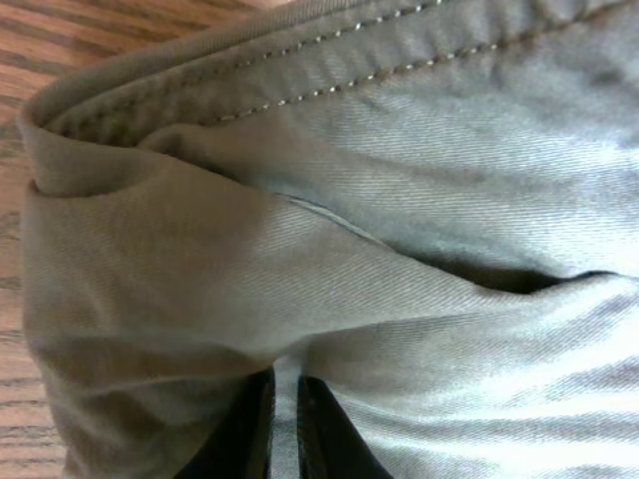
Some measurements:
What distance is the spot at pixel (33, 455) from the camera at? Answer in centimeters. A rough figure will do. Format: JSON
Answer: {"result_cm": 10}
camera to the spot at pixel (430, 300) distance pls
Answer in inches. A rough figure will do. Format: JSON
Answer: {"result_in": 4}
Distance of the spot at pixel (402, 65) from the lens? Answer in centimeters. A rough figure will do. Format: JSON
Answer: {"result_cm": 8}
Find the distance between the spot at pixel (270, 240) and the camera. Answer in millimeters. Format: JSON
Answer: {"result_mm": 80}
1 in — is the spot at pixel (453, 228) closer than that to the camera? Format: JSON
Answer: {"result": false}
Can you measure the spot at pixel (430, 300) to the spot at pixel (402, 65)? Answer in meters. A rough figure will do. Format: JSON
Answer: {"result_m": 0.05}
